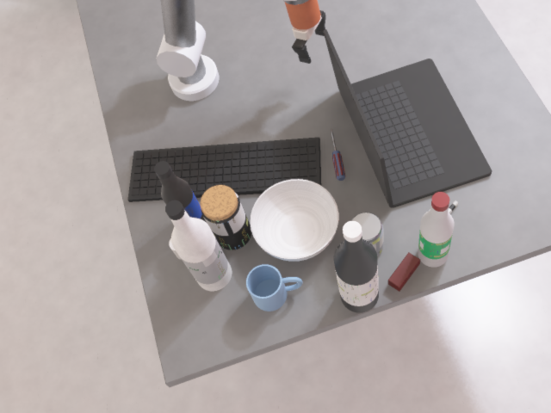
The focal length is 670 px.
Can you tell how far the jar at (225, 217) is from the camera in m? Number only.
1.30
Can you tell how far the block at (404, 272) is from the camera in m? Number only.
1.32
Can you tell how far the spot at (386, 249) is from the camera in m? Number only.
1.37
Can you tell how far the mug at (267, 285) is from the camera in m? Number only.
1.37
